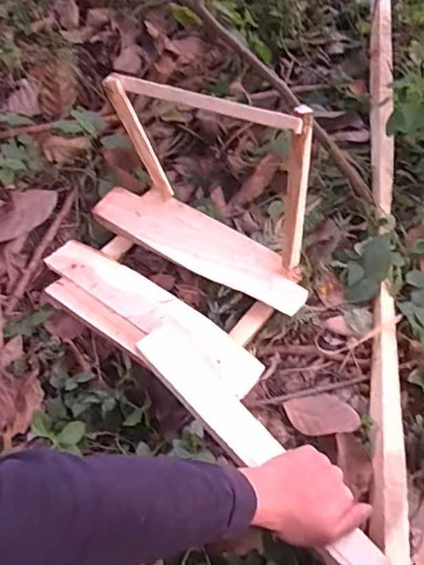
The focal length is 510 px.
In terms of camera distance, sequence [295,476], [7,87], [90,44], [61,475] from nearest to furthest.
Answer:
[61,475] → [295,476] → [7,87] → [90,44]

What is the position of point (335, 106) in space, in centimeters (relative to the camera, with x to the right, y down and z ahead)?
(24.2, -34.7, 98.4)

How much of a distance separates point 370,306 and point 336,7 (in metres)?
0.879

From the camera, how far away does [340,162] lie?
0.815 m

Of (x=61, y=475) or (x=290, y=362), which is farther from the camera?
(x=290, y=362)

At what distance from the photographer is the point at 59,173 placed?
858 millimetres

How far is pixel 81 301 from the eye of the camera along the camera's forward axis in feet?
2.346

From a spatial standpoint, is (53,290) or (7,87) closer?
(53,290)

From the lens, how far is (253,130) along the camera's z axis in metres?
0.857

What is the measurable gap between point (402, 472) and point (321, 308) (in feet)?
0.769

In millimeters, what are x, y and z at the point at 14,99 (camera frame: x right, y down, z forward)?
(-344, -320, 897)

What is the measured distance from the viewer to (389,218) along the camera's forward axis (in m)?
0.786

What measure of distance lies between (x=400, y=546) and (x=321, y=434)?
146 mm

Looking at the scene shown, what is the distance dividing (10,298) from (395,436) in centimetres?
55.1

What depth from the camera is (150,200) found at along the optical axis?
2.706 ft

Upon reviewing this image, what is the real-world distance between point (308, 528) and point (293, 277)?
1.119 feet

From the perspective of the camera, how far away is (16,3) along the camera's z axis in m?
0.892

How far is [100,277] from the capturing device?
73.5cm

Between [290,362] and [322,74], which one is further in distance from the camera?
[322,74]

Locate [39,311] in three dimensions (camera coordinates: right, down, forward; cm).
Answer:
(-24.1, 4.0, 72.2)

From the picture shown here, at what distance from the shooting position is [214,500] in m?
0.428

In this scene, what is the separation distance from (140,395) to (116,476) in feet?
0.946

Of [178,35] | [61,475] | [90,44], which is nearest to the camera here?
[61,475]
